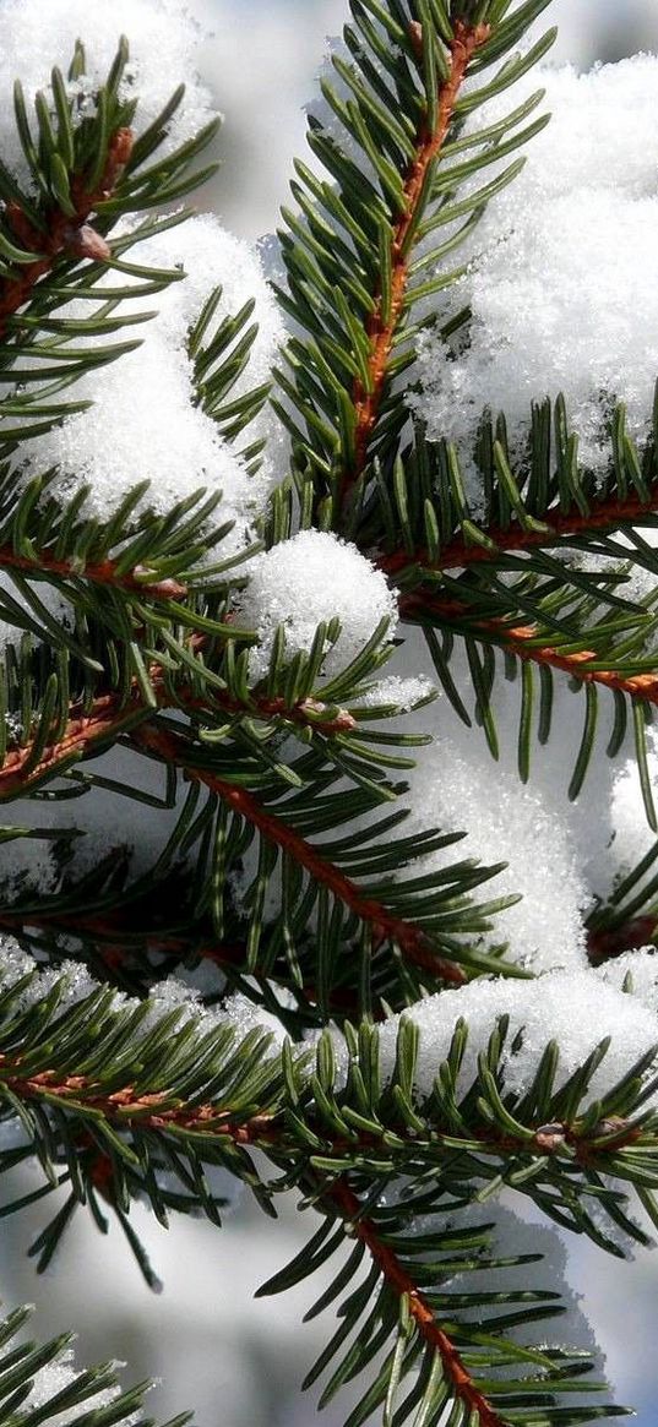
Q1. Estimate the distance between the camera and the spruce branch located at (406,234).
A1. 341 mm

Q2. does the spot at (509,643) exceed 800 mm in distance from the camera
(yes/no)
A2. no

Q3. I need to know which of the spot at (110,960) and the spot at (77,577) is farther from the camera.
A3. the spot at (110,960)

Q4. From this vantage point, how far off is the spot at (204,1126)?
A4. 335 mm

